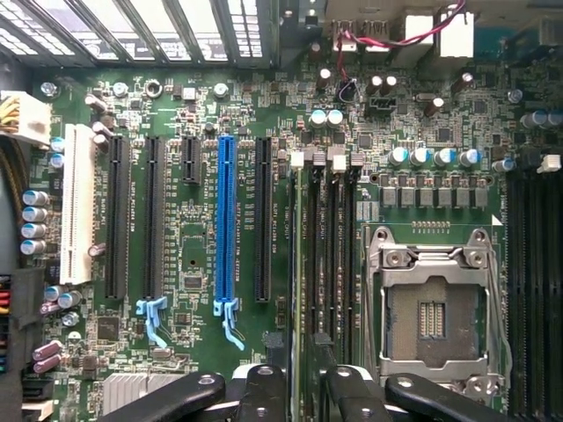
### is the surface at (394, 254) closer than 0.3 meters to the camera
Yes.

### How far from the camera would you say the main board located at (203, 132) is (meters)? Round it. Tell me briefly.
About 0.20 meters.

### How much distance separates the camera from the surface at (314, 88) (meters)? Round it. Answer in a sentence.
The depth is 0.20 meters.

### Measure how far the surface at (65, 247) and the main board located at (203, 132) are from each other. (in meters) Round it. Tell me briefly.
Estimated: 0.10 meters.

### distance from camera to the surface at (119, 130) (meters)? Round it. Tell me briefly.
0.20 meters or so.

### How much is the distance from the surface at (487, 255) to the surface at (153, 146) (meters)? Round it. Tell me briefly.
0.20 meters

### Tell me how far into the scene the surface at (65, 247) sits, measured from the camera. (in meters) Round it. Tell me briefly.
0.18 meters from the camera.

